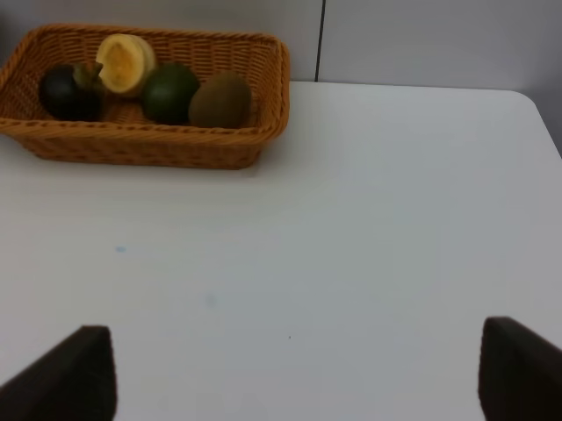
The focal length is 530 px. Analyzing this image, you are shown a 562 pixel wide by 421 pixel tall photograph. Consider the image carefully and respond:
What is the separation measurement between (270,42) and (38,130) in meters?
0.266

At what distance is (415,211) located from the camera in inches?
20.31

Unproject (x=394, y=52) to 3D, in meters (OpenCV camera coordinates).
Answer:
(0.134, -0.191, 0.628)

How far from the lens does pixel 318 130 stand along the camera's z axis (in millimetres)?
599

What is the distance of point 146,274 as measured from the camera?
45.7 centimetres

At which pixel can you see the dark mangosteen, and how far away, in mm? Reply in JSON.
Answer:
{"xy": [68, 91], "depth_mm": 528}

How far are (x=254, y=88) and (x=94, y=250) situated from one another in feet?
0.887

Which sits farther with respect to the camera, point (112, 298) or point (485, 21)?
point (485, 21)

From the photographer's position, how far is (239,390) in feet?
1.278

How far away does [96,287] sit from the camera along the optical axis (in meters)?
0.447

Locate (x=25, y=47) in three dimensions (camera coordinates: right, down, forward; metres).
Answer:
(-0.268, -0.175, 0.560)

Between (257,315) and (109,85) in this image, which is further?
(109,85)

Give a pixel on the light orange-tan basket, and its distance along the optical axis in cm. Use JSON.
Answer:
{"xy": [149, 146], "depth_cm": 50.9}

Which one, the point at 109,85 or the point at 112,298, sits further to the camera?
the point at 109,85

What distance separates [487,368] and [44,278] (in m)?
0.410

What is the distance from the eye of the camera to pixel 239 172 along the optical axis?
548mm

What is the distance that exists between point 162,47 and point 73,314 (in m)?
0.330

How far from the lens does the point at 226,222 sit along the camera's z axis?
0.501 m

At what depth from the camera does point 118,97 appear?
0.612 m
